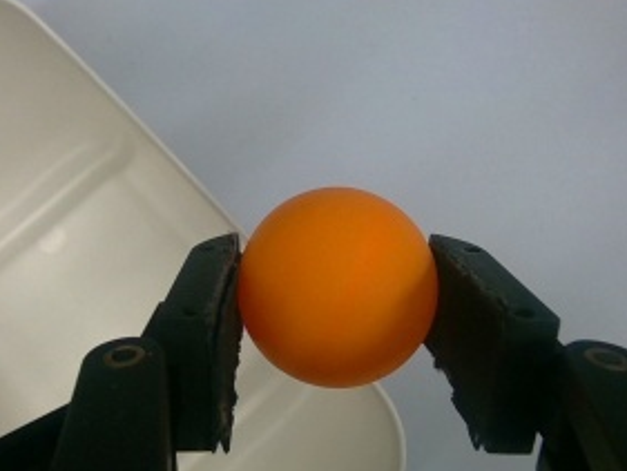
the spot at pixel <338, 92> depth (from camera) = 34.6 cm
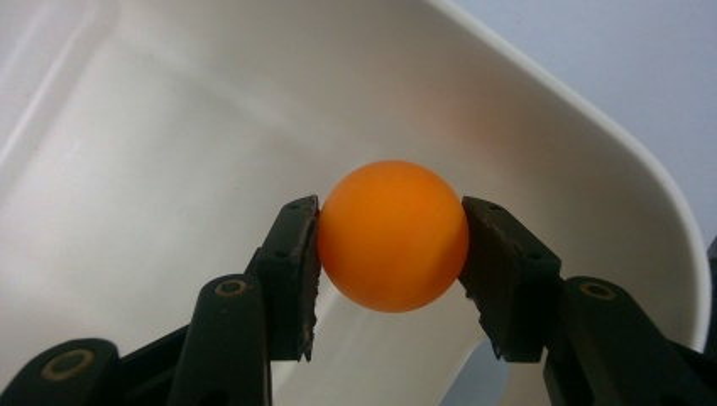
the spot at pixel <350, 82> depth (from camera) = 19.6 cm
